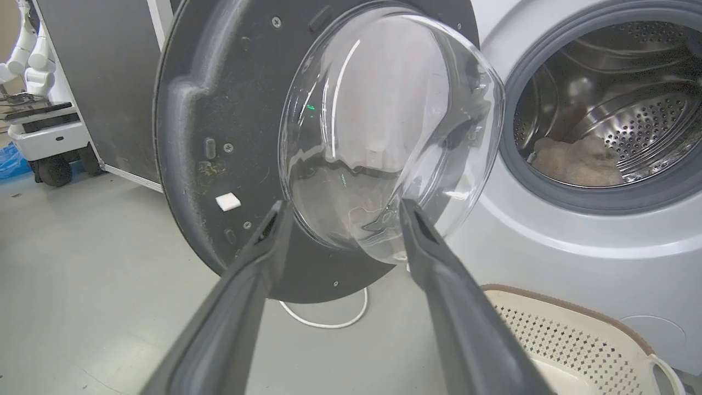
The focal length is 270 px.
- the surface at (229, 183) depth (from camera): 23.3 centimeters
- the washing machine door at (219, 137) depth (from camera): 21.6 centimeters
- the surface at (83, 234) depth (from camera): 104.2 centimeters
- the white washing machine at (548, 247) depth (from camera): 52.0 centimeters
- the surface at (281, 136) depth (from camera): 24.9 centimeters
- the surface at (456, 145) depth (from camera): 32.4 centimeters
